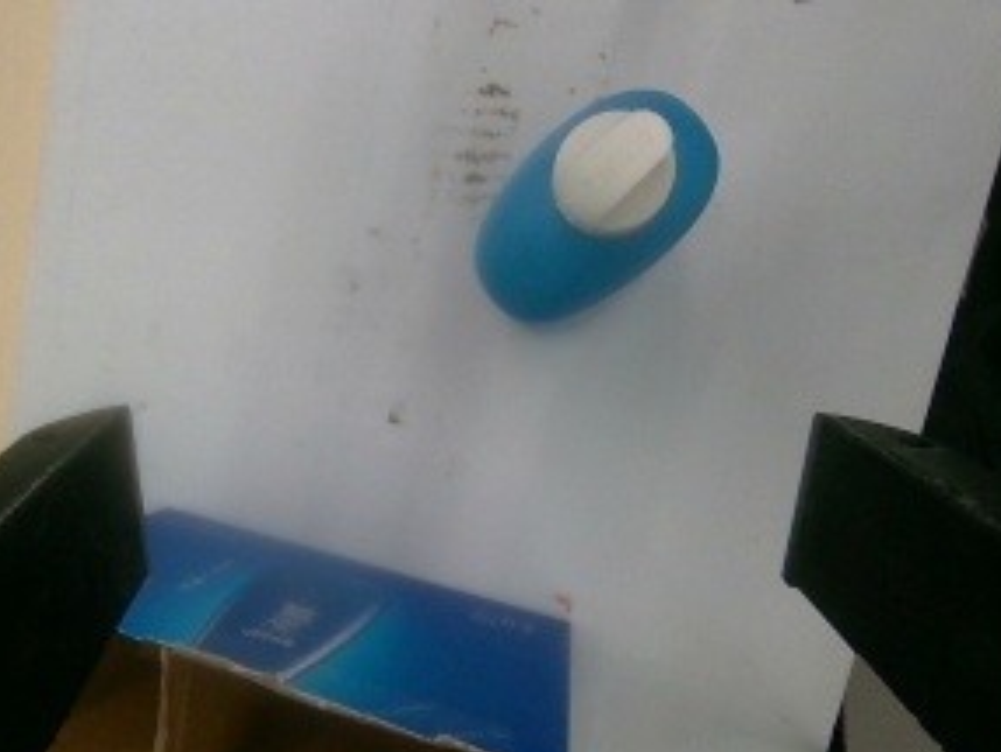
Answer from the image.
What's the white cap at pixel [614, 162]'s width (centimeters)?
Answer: 3.1 cm
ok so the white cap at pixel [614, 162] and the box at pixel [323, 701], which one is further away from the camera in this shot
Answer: The box
